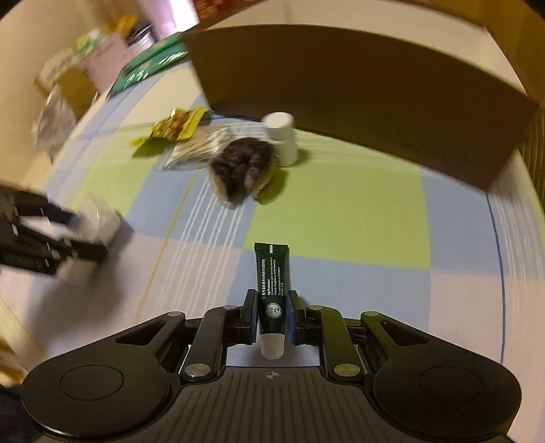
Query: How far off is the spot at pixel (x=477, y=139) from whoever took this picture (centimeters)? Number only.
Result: 14.4
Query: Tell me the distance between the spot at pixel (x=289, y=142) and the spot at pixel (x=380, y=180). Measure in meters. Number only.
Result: 0.088
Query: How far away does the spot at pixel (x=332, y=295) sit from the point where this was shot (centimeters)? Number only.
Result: 17.3
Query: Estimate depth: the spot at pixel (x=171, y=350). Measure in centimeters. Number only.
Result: 7.2
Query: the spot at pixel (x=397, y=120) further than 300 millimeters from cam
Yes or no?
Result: no
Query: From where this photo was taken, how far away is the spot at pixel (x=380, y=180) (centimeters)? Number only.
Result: 21.1
